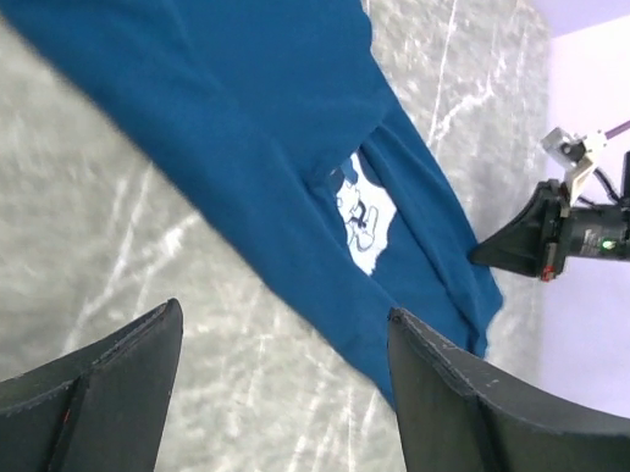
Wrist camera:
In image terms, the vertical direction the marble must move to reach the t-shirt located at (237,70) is up.
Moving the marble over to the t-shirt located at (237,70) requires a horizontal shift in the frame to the right.
